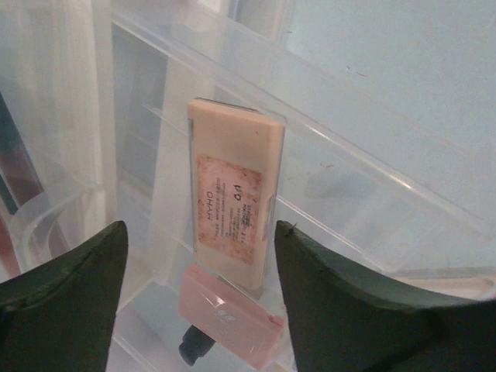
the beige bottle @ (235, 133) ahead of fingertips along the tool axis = 4 cm.
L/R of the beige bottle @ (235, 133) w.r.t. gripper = Right.
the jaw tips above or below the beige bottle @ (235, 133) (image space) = Below.
